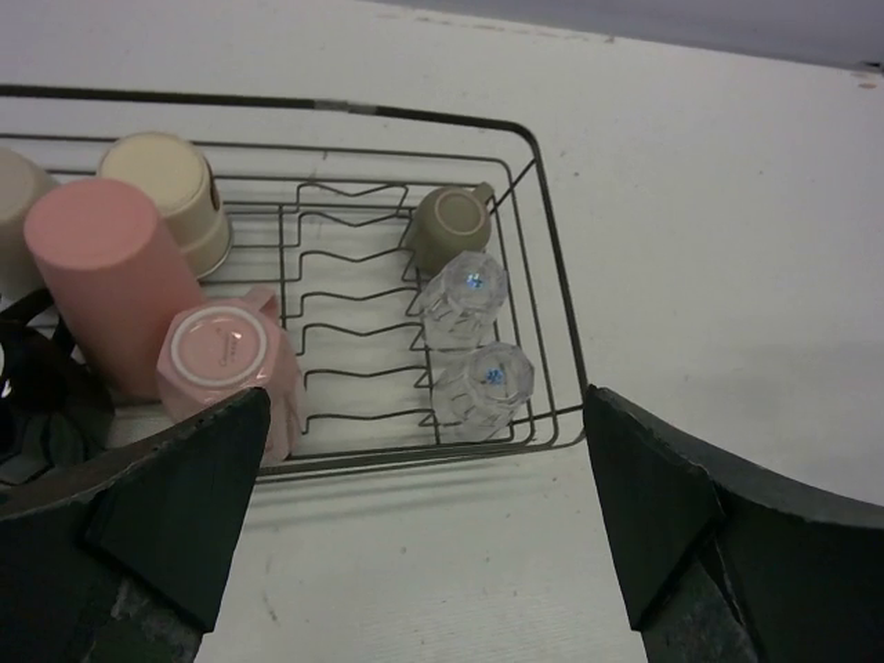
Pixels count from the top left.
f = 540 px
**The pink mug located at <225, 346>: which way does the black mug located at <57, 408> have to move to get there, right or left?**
right

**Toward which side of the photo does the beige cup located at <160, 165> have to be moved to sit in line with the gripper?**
right

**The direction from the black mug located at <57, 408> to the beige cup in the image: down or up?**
up

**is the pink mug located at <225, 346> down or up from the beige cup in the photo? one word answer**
down

